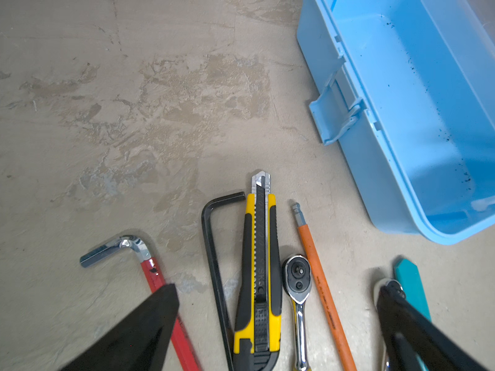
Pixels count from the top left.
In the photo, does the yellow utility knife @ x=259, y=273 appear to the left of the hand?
Yes.
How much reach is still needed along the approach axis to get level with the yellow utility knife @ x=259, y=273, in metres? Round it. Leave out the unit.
0.07
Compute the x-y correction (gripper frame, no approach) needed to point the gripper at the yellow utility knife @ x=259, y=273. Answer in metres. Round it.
left: 0.01 and down: 0.06
